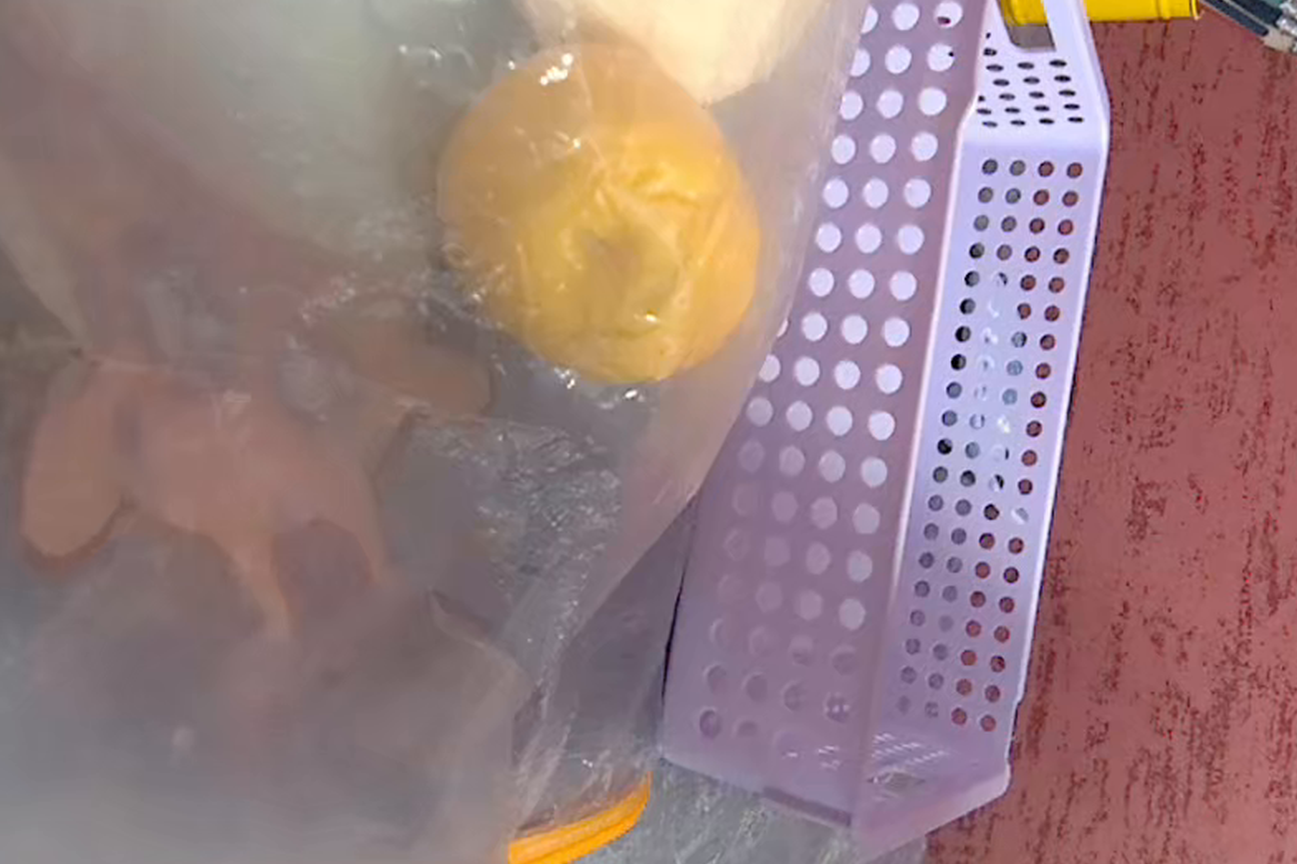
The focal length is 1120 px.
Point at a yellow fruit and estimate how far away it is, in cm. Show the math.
Pixel: (598, 206)
Opposite edges: (475, 300), (723, 142)
Size in the image = sqrt((723 - 475)**2 + (300 - 142)**2) = 294 px
Actual size ~ 6.4 cm
Depth = focal length * actual size / size in the image = 1120 * 6.4 / 294 = 24.4 cm
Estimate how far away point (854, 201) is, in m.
0.382
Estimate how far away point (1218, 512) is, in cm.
79.3
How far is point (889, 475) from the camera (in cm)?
36.3
